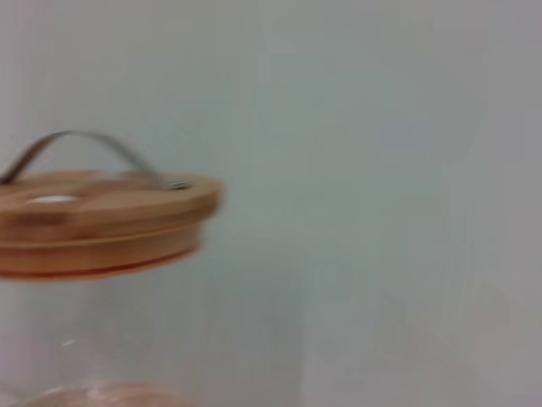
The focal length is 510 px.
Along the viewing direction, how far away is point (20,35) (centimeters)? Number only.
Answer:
52.6
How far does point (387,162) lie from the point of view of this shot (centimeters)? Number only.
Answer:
41.6
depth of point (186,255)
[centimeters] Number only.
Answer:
28.4
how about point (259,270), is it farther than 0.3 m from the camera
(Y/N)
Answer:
Y
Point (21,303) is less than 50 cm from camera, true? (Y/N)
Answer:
N
